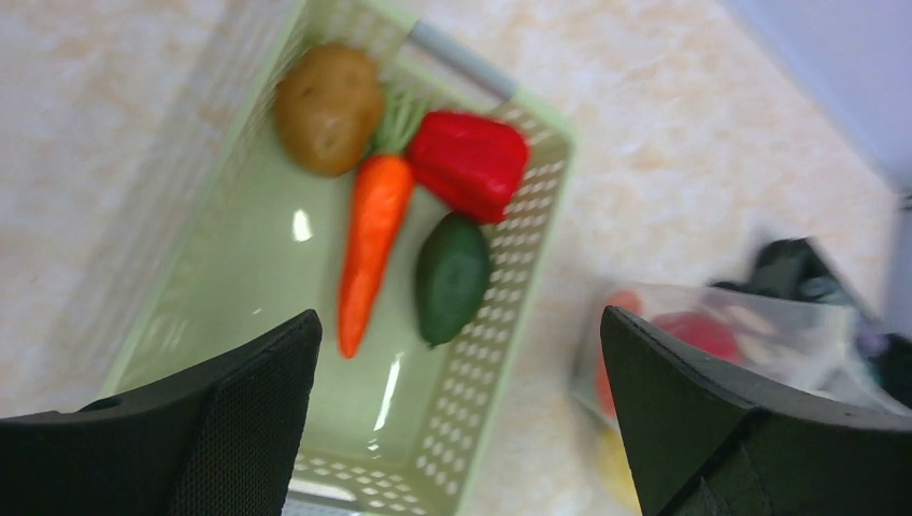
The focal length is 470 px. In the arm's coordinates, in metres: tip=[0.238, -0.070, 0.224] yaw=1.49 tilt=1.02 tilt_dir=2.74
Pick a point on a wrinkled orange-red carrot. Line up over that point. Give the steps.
Wrinkled orange-red carrot: pixel (384, 183)
Going straight down, the gripper lands at: (335, 303)
Error right in the image ≈ 0.028 m
Error up in the image ≈ 0.081 m
Image right, in the arm's axes = (cos(yaw), sin(yaw)) = (cos(1.49), sin(1.49)) = (0.081, 0.997)
Image up, in the arm's axes = (-sin(yaw), cos(yaw)) = (-0.997, 0.081)
Move = error right × image right + error up × image up = 0.028 × (0.081, 0.997) + 0.081 × (-0.997, 0.081) = (-0.078, 0.034) m
New position = tip + move = (0.238, -0.070) + (-0.078, 0.034) = (0.160, -0.036) m
Distance to move = √((-0.078)² + 0.034²) = 0.085 m
Lined up to begin with (within 0.02 m)? 0.085 ≥ 0.02, so no
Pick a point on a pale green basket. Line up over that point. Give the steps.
Pale green basket: pixel (403, 402)
Going straight down, the gripper lands at: (335, 303)
Error right in the image ≈ 0.060 m
Error up in the image ≈ -0.078 m
Image right, in the arm's axes = (cos(yaw), sin(yaw)) = (cos(1.49), sin(1.49)) = (0.081, 0.997)
Image up, in the arm's axes = (-sin(yaw), cos(yaw)) = (-0.997, 0.081)
Move = error right × image right + error up × image up = 0.060 × (0.081, 0.997) + (-0.078) × (-0.997, 0.081) = (0.083, 0.054) m
New position = tip + move = (0.238, -0.070) + (0.083, 0.054) = (0.321, -0.016) m
Distance to move = √(0.083² + 0.054²) = 0.099 m
Lined up to begin with (within 0.02 m)? 0.099 ≥ 0.02, so no
